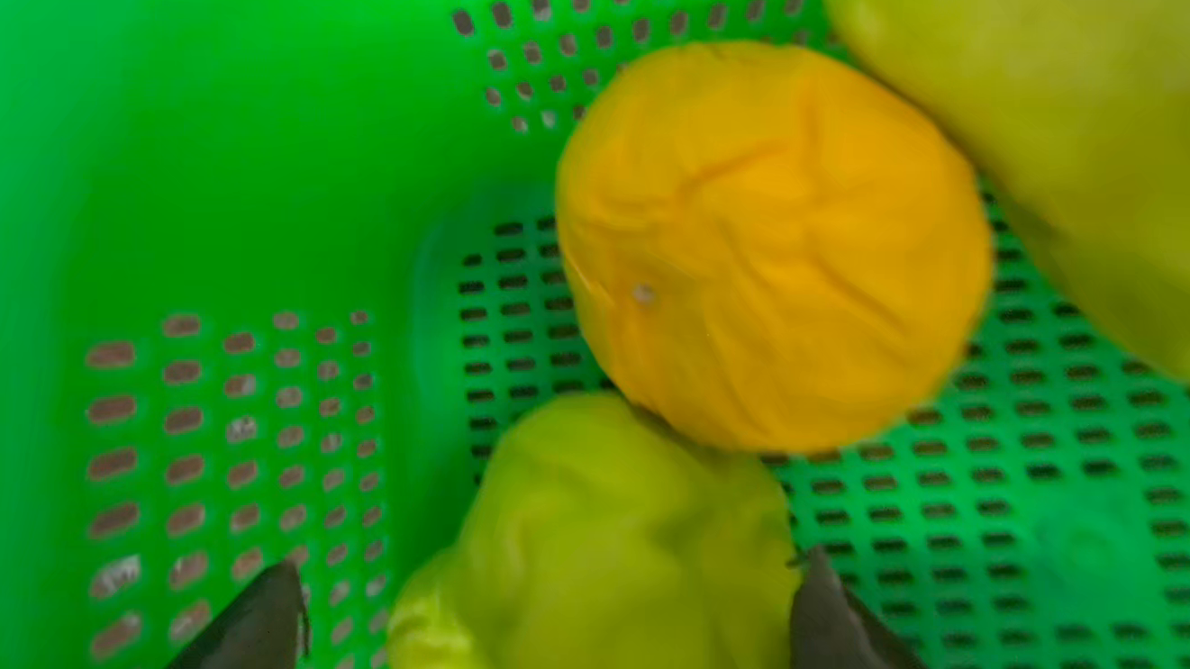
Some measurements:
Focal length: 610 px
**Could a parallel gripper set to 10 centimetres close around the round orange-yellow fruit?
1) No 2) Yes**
2

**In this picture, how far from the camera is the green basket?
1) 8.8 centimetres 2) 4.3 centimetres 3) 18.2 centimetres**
1

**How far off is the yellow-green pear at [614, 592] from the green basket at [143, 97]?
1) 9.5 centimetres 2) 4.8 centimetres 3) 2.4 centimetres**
1

